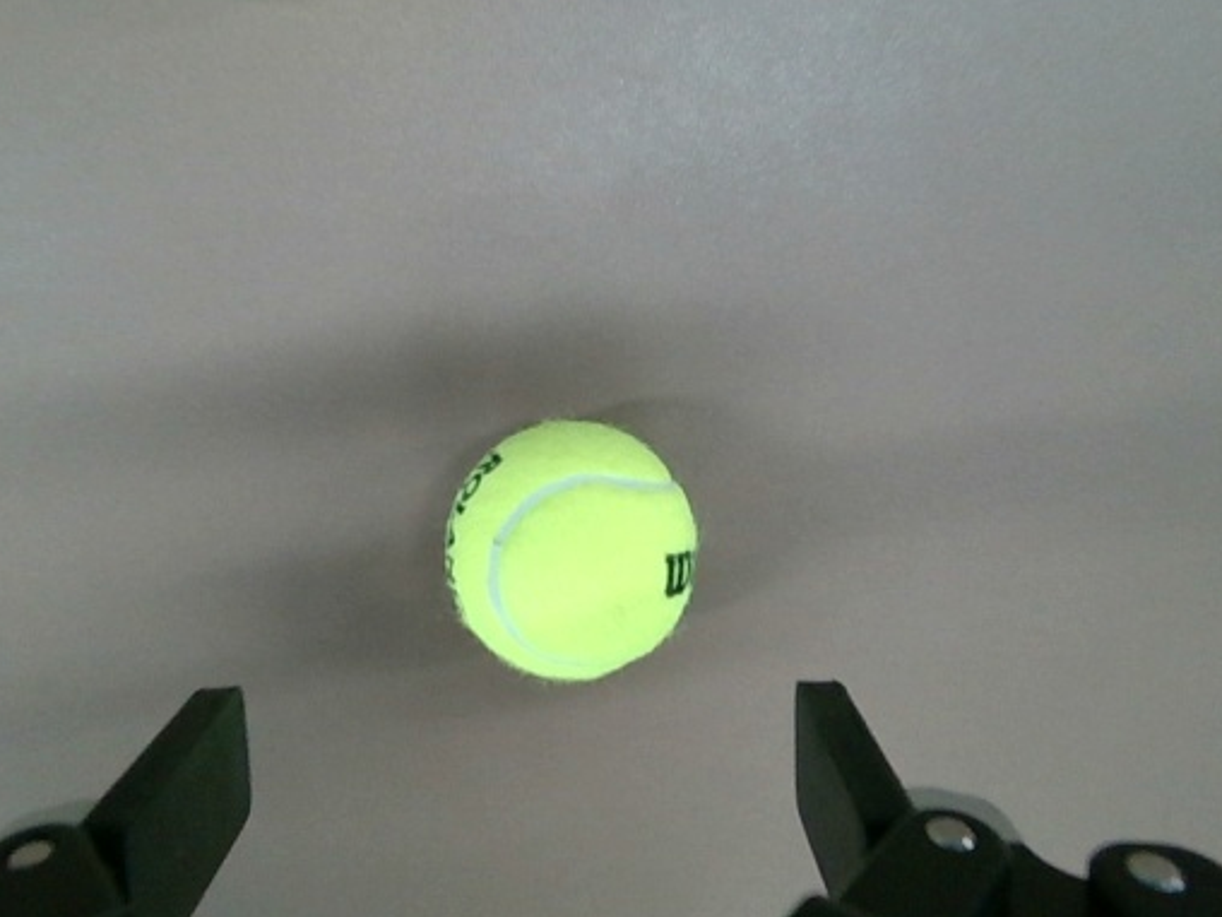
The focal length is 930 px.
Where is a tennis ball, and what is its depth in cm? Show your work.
Location: (568, 540)
Endpoints: (571, 422), (571, 679)
Apparent span = 679 - 422 = 257 px
Physical span ≈ 6.6 cm
Depth = focal length · physical span / apparent span = 930 · 6.6 / 257 = 23.9 cm
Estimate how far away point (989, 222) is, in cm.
26.9
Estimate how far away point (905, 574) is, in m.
0.28
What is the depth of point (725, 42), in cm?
26.1
